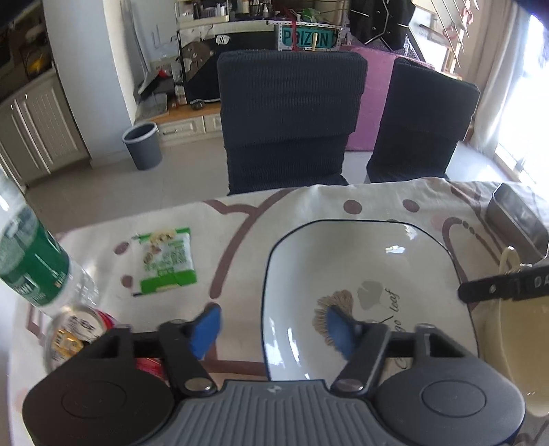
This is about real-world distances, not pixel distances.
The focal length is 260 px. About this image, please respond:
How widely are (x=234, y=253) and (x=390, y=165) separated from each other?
85.1 centimetres

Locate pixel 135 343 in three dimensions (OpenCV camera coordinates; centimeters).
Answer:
(-5.1, 3.4, 8.1)

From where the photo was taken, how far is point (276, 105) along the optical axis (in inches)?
21.84

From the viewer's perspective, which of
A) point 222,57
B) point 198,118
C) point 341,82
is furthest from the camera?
point 198,118

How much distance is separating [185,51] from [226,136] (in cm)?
124.3

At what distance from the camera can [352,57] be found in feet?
1.59

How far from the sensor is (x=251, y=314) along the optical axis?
22.3 cm

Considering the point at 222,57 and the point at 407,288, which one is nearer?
the point at 407,288

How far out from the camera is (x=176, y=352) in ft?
0.24

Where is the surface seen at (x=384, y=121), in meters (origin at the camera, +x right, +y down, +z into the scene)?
(0.383, -0.444, 0.740)

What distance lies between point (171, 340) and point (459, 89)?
102.0 cm

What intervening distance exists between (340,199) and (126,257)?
0.26 metres

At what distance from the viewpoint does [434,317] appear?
0.22m

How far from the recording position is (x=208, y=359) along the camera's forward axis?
198 mm

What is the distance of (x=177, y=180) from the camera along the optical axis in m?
1.45

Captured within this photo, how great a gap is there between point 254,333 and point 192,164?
154.2 centimetres

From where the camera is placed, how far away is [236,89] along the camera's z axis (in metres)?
0.49

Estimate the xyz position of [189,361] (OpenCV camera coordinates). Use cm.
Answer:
(-2.6, 3.4, 7.0)

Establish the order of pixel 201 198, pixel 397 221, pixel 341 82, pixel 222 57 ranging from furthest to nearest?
pixel 201 198, pixel 341 82, pixel 222 57, pixel 397 221

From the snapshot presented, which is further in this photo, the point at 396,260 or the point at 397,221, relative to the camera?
the point at 397,221

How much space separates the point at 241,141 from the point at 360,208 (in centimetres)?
42.7

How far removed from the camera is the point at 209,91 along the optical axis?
4.831 ft

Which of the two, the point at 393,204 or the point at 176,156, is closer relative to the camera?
the point at 393,204
